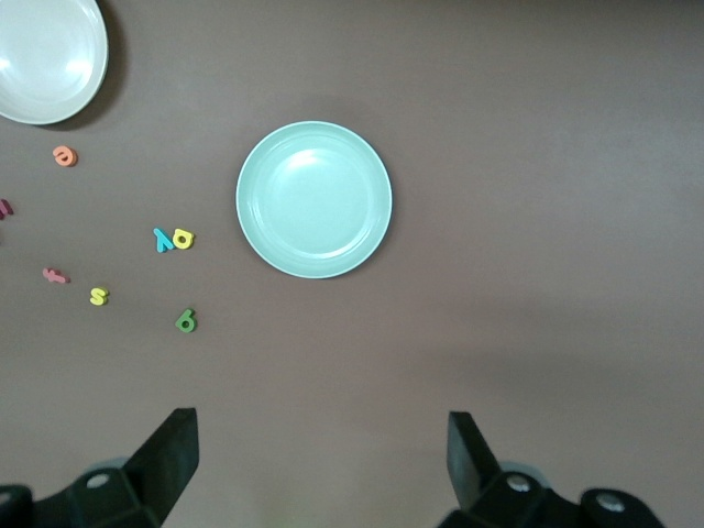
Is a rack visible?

no

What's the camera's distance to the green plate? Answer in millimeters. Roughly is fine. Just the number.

561

